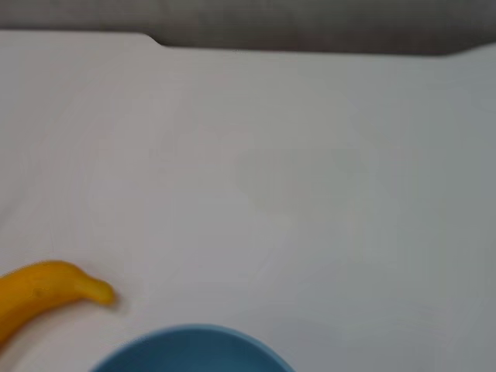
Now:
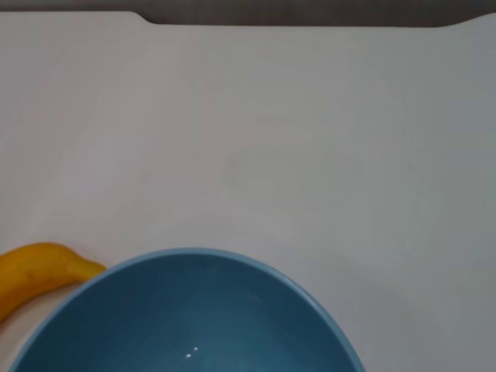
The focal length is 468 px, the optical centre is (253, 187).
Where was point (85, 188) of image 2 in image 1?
[94, 207]
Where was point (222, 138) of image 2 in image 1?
[228, 162]
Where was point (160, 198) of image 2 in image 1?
[165, 220]
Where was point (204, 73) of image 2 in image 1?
[213, 97]
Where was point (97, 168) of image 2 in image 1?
[106, 188]
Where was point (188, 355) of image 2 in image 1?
out of view
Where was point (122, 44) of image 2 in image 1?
[135, 66]
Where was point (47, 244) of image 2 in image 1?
[56, 262]
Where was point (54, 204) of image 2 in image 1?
[64, 222]
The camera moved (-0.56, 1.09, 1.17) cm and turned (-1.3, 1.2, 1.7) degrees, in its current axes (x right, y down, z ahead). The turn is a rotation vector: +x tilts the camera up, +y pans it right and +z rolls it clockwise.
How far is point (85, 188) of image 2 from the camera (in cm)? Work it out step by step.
In image 1: (94, 207)
Lens distortion: small
Corrected for the turn = (94, 207) rotated by (1.3, -1.2, -1.7) degrees = (84, 201)
Shift in y = 201 - 188 = 13 px
Pixels from centre = 201 - 187 = 14 px
Depth = (focal length * move down - pixels from centre * move ahead) / shift = (468 * 1.09 - 14 * 1.17) / 13 = (510.12 - 16.38) / 13 = 493.74 / 13 = 38.0 cm
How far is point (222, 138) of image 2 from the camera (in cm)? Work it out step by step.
In image 1: (228, 162)
Lens distortion: small
Corrected for the turn = (228, 162) rotated by (1.3, -1.2, -1.7) degrees = (217, 152)
Shift in y = 152 - 138 = 14 px
Pixels from centre = 152 - 187 = -35 px
Depth = (focal length * move down - pixels from centre * move ahead) / shift = (468 * 1.09 - (-35) * 1.17) / 14 = (510.12 - (-40.95)) / 14 = 551.07 / 14 = 39.4 cm
